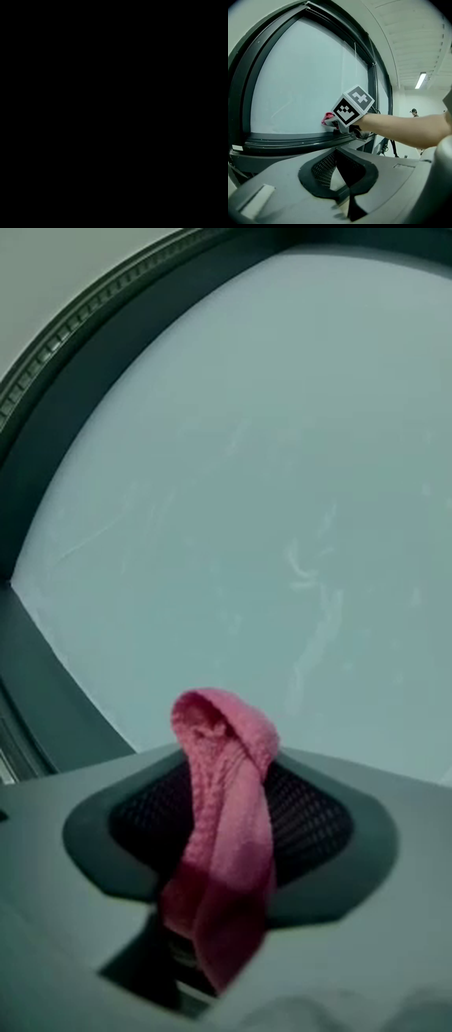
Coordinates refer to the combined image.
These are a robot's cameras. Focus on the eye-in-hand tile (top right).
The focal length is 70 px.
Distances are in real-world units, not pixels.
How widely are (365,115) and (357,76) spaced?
0.472 m

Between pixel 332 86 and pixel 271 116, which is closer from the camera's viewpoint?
pixel 271 116

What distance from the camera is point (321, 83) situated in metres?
0.298

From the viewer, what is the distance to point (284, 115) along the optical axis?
0.639 ft

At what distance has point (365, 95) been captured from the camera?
15.2 cm

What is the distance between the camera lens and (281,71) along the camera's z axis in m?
0.169

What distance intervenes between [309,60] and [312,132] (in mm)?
339

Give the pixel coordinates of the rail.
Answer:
(292, 141)

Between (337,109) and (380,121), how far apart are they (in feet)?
0.378

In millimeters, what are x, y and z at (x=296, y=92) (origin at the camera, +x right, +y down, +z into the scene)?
(-169, -78, 221)

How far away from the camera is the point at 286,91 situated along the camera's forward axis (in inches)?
7.62

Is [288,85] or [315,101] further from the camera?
[315,101]

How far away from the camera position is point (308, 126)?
0.866 feet

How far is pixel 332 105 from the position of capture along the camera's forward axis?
35.1 centimetres

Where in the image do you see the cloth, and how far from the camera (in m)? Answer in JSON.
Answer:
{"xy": [328, 116], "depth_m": 0.268}

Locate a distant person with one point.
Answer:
(415,113)

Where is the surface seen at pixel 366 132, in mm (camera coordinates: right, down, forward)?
(89, 67, 211)

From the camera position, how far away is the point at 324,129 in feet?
1.051

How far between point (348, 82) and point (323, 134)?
1.218ft

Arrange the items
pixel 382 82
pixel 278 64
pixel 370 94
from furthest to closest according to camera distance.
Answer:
pixel 382 82, pixel 370 94, pixel 278 64
